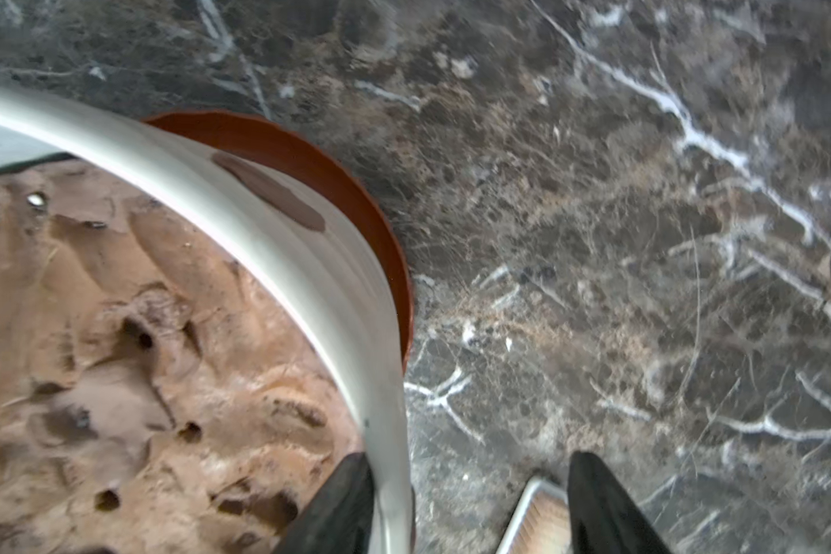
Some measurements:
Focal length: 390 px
**Question:** what sideways move puts the gripper in line with the lumpy brown soil at pixel x=135, y=425? A rough figure will do.
**Answer:** Left by 11 cm

**Question:** How far in the gripper's pointing direction does the lumpy brown soil at pixel x=135, y=425 lie beyond the fingertips? A rough figure will do.
**Answer:** 3 cm

